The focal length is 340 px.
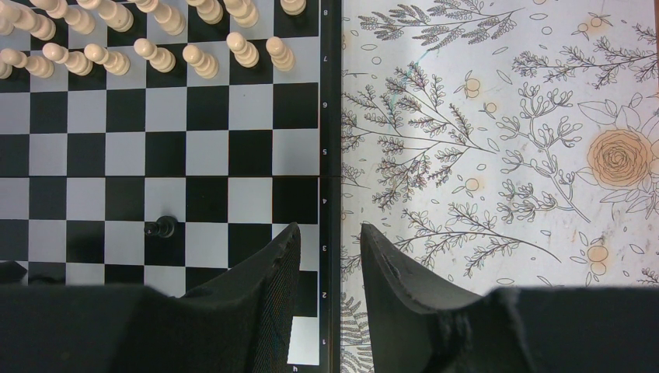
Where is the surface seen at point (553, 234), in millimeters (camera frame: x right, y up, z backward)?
(150, -30, -227)

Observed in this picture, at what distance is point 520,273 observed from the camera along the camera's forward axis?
0.23 meters

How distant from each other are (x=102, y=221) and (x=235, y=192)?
0.10 m

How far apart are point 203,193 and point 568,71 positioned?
0.872 feet

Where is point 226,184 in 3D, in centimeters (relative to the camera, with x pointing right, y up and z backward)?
(-7.4, 0.4, -23.5)

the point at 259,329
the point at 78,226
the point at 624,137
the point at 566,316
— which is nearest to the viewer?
the point at 566,316

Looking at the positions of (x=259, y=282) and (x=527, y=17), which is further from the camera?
(x=527, y=17)

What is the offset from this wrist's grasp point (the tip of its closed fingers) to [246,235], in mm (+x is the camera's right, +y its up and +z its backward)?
(-59, -13, -84)

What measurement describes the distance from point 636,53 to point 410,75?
0.15m

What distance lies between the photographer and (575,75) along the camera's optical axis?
22.6 cm

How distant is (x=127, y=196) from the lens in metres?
0.24

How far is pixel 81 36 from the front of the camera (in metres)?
0.25

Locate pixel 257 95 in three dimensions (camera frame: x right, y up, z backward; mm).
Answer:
(-52, 66, -233)

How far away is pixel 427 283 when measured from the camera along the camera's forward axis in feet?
0.27

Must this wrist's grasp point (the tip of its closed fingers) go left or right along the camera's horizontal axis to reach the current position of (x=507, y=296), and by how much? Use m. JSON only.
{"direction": "right", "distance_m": 0.018}

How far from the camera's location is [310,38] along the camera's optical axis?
23.0 cm

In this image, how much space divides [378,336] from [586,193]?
0.21 m

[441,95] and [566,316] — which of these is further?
[441,95]

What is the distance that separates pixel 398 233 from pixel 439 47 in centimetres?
13.5

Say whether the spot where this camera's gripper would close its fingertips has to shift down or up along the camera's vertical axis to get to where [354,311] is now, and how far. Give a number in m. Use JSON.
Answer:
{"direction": "down", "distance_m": 0.069}

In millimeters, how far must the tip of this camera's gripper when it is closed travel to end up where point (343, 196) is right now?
95

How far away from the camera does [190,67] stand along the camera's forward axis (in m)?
0.24

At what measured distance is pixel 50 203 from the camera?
250 mm

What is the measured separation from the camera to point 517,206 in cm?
23.0

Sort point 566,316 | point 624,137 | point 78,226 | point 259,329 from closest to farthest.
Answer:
point 566,316, point 259,329, point 624,137, point 78,226

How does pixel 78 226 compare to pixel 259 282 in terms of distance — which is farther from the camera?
pixel 78 226

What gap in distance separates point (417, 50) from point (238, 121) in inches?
5.37
